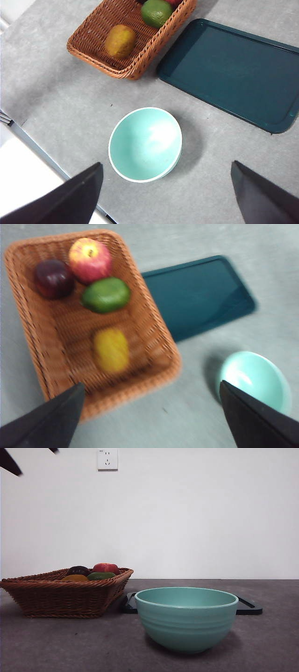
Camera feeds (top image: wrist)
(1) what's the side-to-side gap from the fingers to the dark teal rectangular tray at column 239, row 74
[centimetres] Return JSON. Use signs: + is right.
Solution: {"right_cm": 13.0}
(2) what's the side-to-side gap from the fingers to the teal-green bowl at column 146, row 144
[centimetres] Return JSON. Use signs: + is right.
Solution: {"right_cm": -3.8}
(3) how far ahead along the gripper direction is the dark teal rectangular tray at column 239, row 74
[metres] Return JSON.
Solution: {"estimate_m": 0.309}
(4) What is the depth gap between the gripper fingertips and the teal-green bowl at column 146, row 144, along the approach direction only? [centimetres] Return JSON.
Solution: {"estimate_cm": 25.7}
